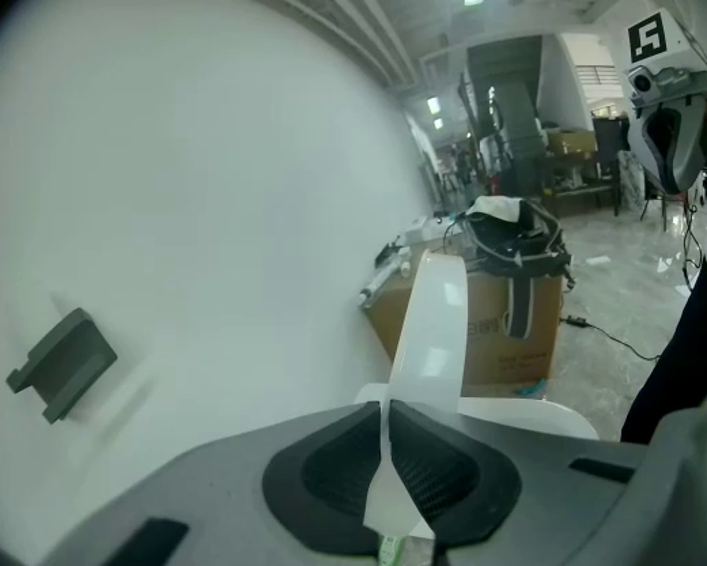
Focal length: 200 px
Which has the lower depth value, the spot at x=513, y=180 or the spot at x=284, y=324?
The spot at x=284, y=324
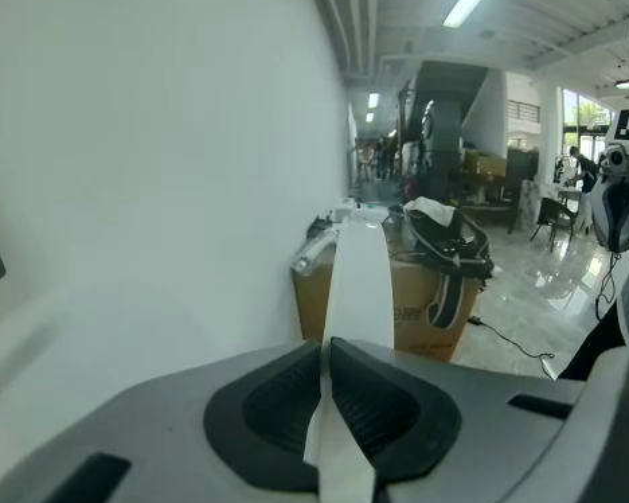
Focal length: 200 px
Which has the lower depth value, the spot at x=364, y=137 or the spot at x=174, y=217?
The spot at x=174, y=217
